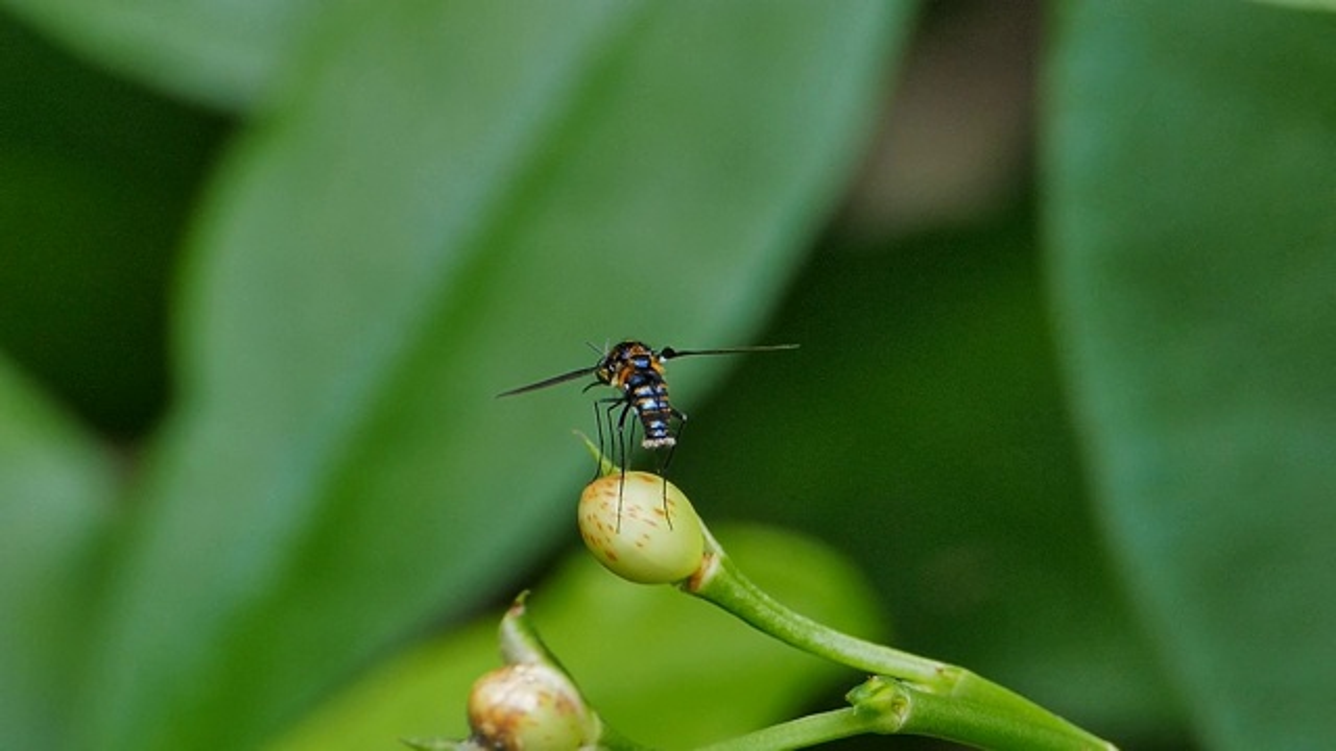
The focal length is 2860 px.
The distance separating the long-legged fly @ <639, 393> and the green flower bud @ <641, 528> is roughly 1.1 centimeters.
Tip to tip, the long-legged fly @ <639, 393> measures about 1.3 centimeters.
